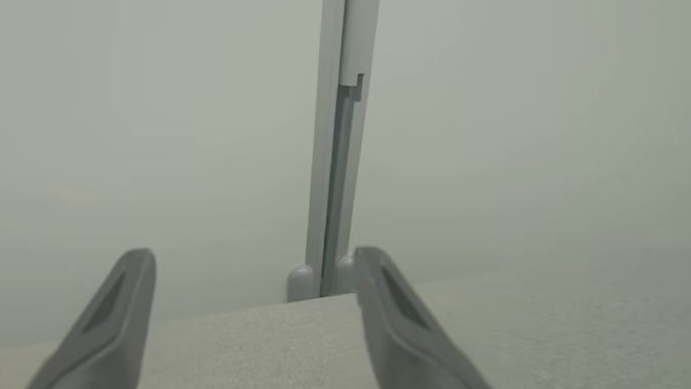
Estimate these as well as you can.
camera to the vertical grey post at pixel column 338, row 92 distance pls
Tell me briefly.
That's 0.665 meters.

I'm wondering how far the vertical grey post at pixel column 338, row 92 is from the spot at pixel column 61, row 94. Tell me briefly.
Around 0.337 meters, point to point.

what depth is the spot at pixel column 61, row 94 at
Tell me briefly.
Around 0.490 meters.

